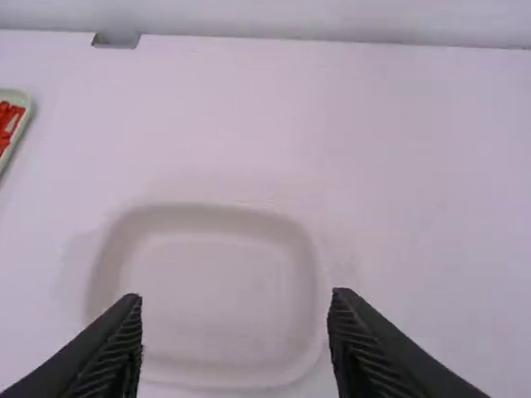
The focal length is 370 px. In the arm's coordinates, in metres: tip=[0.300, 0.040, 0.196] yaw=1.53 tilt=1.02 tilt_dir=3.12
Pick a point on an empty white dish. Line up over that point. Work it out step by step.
Empty white dish: pixel (207, 212)
Where the gripper would land: (248, 376)
Error right in the image ≈ -0.034 m
Error up in the image ≈ 0.133 m
Image right, in the arm's axes = (cos(yaw), sin(yaw)) = (cos(1.53), sin(1.53)) = (0.041, 0.999)
Image up, in the arm's axes = (-sin(yaw), cos(yaw)) = (-0.999, 0.041)
Move = error right × image right + error up × image up = -0.034 × (0.041, 0.999) + 0.133 × (-0.999, 0.041) = (-0.134, -0.029) m
New position = tip + move = (0.300, 0.040) + (-0.134, -0.029) = (0.166, 0.011) m
Length of the move = √((-0.134)² + (-0.029)²) = 0.137 m
Lined up already (within 0.02 m)? 0.137 ≥ 0.02, so no
